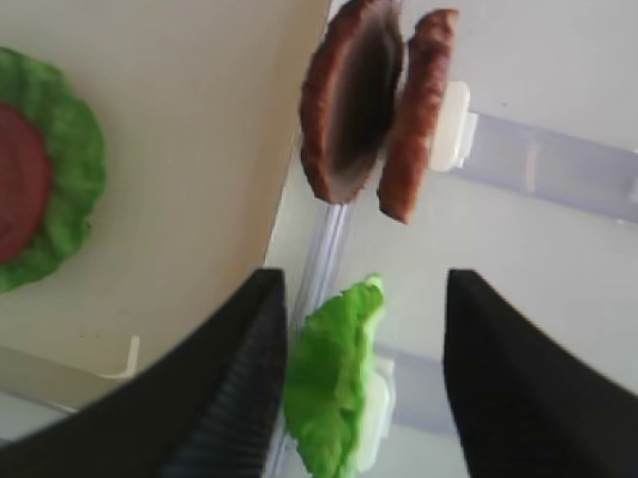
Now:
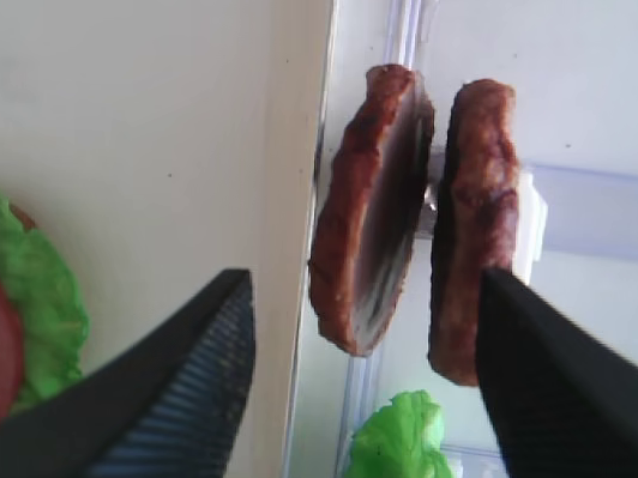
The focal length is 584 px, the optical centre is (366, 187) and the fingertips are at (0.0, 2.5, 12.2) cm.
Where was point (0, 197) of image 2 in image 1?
[60, 72]
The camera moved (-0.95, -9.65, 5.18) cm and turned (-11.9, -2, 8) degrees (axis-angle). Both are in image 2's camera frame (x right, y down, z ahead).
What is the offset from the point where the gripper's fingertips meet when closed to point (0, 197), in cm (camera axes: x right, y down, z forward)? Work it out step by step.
Match in image 1: (60, 72)
Lens distortion: small
Corrected for the turn = (60, 72) rotated by (11.9, 2, -8) degrees = (47, -12)
Parallax in y = -12 − 197 = -209 px
Pixels from centre = -12 − 187 = -199 px
Depth = (focal length × move down − pixels from centre × move ahead) ÷ parallax = (584 × (-9.65) − (-199) × 5.18) ÷ (-209) = (-5635.6 − (-1030.82)) ÷ (-209) = -4604.78 ÷ (-209) = 22.0 cm
Right of the camera ≈ -13.6 cm
Down from the camera ≈ 0.3 cm
Offset = (right, down, depth) − fingertips = (-13.6, 0.3, 22.0) − (0.0, 2.5, 12.2) = (-13.6, -2.2, 9.8) cm
Between the fingers? no
